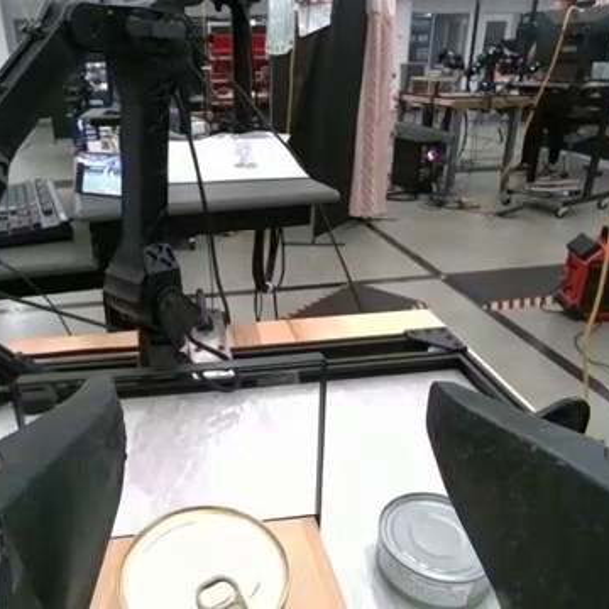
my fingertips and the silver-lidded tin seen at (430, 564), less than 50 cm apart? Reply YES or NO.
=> YES
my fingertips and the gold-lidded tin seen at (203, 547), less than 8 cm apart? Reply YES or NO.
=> NO
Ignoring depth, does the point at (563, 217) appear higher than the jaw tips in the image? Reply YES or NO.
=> YES
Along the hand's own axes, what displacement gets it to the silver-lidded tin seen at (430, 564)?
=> right: 13.1 cm / down: 25.2 cm / forward: 20.4 cm
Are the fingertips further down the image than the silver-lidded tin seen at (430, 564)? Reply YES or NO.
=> NO
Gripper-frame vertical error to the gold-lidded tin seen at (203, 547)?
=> down: 16.1 cm
